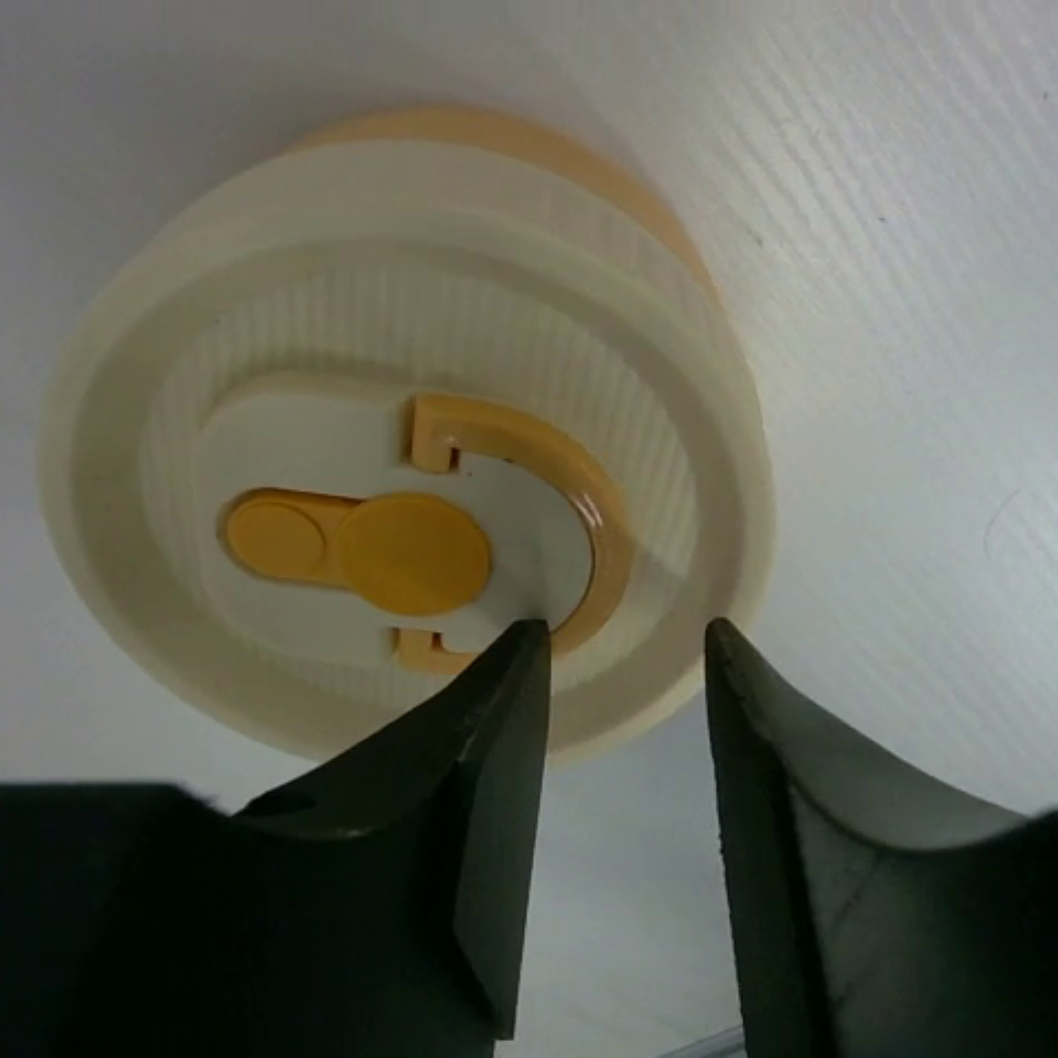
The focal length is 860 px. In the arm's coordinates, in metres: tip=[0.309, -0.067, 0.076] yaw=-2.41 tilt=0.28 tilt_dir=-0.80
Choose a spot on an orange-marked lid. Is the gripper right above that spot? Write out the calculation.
Orange-marked lid: at (406, 508)
Where the gripper would land: (620, 640)
Gap right in the picture ~ -0.033 m
Gap up in the picture ~ 0.028 m
Picture right, in the arm's axes = (cos(yaw), sin(yaw)) = (cos(-2.41), sin(-2.41)) = (-0.744, -0.668)
Picture up, in the arm's axes = (-sin(yaw), cos(yaw)) = (0.668, -0.744)
Move = gap right * picture right + gap up * picture up = -0.033 * (-0.744, -0.668) + 0.028 * (0.668, -0.744) = (0.043, 0.001) m
New position = tip + move = (0.309, -0.067) + (0.043, 0.001) = (0.352, -0.066) m
Length of the move = sqrt(0.043**2 + 0.001**2) = 0.043 m
Lined up (within 0.02 m)? 0.043 >= 0.02, so no
